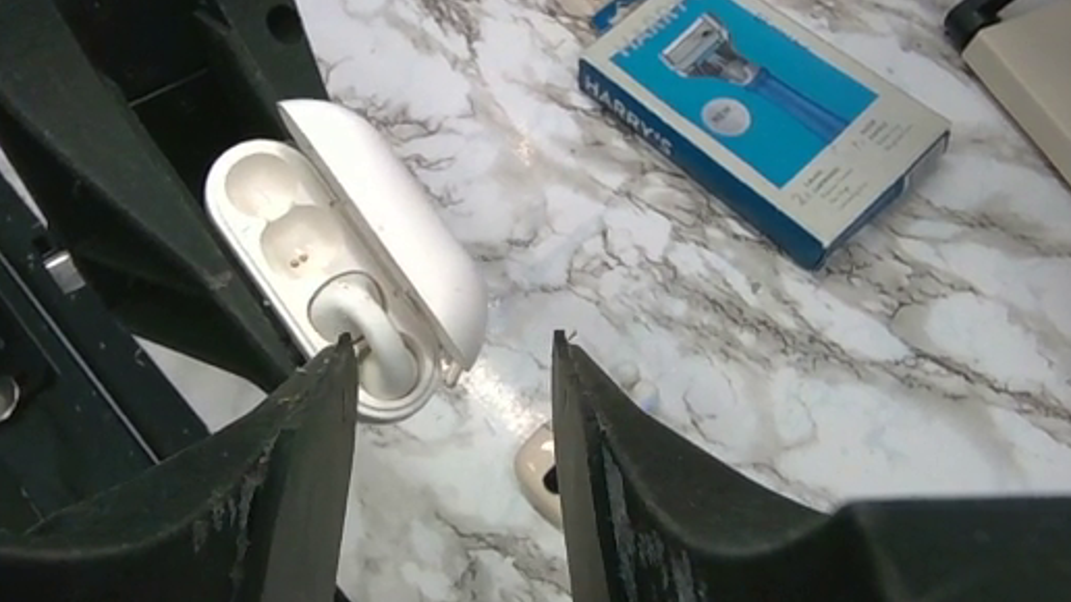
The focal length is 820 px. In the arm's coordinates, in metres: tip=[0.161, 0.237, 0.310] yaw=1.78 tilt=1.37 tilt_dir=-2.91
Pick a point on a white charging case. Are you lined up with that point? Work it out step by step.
White charging case: at (320, 216)
Where the gripper would land if lowered straight down: (534, 571)
Gap right in the picture ≈ -0.028 m
Gap up in the picture ≈ 0.035 m
Picture right, in the arm's axes = (cos(yaw), sin(yaw)) = (cos(1.78), sin(1.78)) = (-0.208, 0.978)
Picture up, in the arm's axes = (-sin(yaw), cos(yaw)) = (-0.978, -0.208)
Move = gap right * picture right + gap up * picture up = -0.028 * (-0.208, 0.978) + 0.035 * (-0.978, -0.208) = (-0.028, -0.035) m
Goal = tip + move = (0.161, 0.237) + (-0.028, -0.035) = (0.133, 0.202) m
Length of the move = sqrt((-0.028)^2 + (-0.035)^2) = 0.045 m
Lined up (within 0.02 m)? 0.045 >= 0.02, so no
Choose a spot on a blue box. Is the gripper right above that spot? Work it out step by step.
Blue box: at (762, 113)
Where the gripper would land if lowered straight down: (534, 571)
Gap right in the picture ≈ 0.146 m
Gap up in the picture ≈ 0.246 m
Picture right, in the arm's axes = (cos(yaw), sin(yaw)) = (cos(1.78), sin(1.78)) = (-0.208, 0.978)
Picture up, in the arm's axes = (-sin(yaw), cos(yaw)) = (-0.978, -0.208)
Move = gap right * picture right + gap up * picture up = 0.146 * (-0.208, 0.978) + 0.246 * (-0.978, -0.208) = (-0.271, 0.092) m
Goal = tip + move = (0.161, 0.237) + (-0.271, 0.092) = (-0.110, 0.329) m
Length of the move = sqrt((-0.271)^2 + 0.092^2) = 0.286 m
Lined up (within 0.02 m)? 0.286 >= 0.02, so no
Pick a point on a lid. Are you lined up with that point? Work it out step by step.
Lid: at (393, 216)
Where the gripper would land if lowered straight down: (534, 571)
Gap right in the picture ≈ -0.010 m
Gap up in the picture ≈ 0.028 m
Picture right, in the arm's axes = (cos(yaw), sin(yaw)) = (cos(1.78), sin(1.78)) = (-0.208, 0.978)
Picture up, in the arm's axes = (-sin(yaw), cos(yaw)) = (-0.978, -0.208)
Move = gap right * picture right + gap up * picture up = -0.010 * (-0.208, 0.978) + 0.028 * (-0.978, -0.208) = (-0.025, -0.016) m
Goal = tip + move = (0.161, 0.237) + (-0.025, -0.016) = (0.136, 0.221) m
Length of the move = sqrt((-0.025)^2 + (-0.016)^2) = 0.030 m
Lined up (within 0.02 m)? 0.030 >= 0.02, so no
